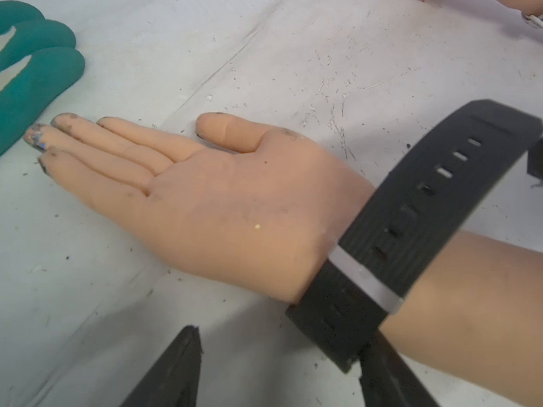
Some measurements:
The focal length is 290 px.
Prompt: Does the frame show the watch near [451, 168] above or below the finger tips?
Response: Above.

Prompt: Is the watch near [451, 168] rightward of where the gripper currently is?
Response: Yep.

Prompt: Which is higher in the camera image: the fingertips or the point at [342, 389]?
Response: The fingertips.

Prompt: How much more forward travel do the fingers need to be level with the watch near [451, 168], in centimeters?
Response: 1.1 cm.

